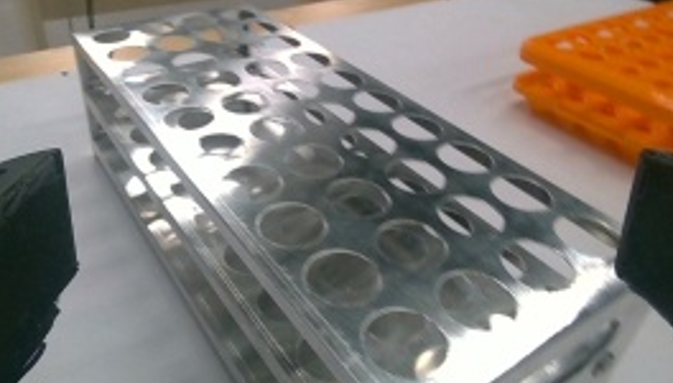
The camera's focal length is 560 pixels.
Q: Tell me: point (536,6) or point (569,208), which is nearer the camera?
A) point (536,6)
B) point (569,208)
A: B)
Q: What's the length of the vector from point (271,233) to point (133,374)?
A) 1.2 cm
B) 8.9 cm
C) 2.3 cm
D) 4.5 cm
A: B)
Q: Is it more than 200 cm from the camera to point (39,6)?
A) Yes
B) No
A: B)
